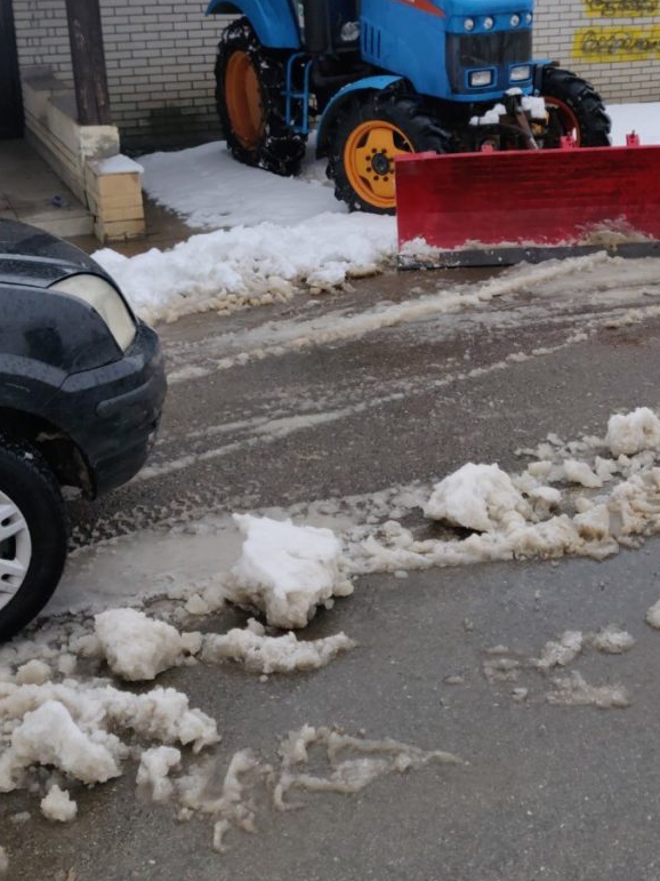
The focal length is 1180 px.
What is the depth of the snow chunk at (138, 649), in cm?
328.9
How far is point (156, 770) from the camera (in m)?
2.88
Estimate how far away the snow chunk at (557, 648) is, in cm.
339.1
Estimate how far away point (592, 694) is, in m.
3.21
